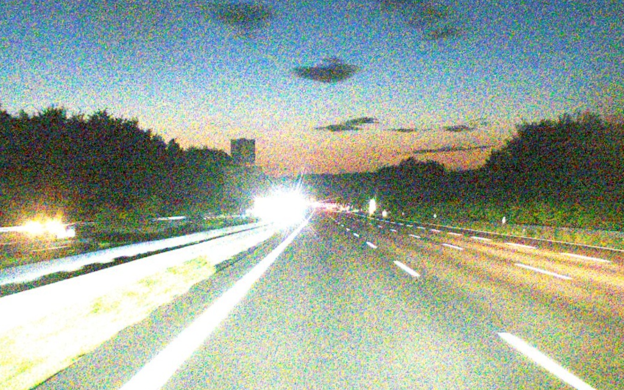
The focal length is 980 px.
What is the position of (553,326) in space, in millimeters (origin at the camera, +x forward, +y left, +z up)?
(13459, -3331, -1723)

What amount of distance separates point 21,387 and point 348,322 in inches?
243

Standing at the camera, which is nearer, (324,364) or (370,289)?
(324,364)

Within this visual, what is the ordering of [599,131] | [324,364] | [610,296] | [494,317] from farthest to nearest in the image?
1. [599,131]
2. [610,296]
3. [494,317]
4. [324,364]

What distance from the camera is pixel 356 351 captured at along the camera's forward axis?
10837 mm

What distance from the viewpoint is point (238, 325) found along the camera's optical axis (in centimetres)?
1321

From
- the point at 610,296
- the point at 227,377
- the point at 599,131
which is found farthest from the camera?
the point at 599,131

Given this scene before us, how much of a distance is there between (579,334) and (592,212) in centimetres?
5419

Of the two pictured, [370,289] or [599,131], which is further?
[599,131]

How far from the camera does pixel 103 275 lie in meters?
13.1

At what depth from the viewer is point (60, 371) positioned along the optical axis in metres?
9.45

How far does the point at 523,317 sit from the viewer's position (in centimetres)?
1472

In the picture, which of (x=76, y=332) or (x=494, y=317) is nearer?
(x=76, y=332)

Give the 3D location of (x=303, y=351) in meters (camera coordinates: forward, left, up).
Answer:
(10.82, 0.09, -1.64)

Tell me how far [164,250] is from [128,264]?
11.6ft

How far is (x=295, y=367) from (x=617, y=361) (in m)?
3.50

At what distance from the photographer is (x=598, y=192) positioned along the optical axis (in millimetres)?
63692

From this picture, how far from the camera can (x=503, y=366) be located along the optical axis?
32.0 ft

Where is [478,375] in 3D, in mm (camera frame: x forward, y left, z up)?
(9377, -1600, -1645)

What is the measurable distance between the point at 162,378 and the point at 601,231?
154 ft

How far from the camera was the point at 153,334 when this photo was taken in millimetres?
12037

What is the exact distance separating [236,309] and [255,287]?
14.8ft

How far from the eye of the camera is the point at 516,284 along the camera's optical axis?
21.3 metres
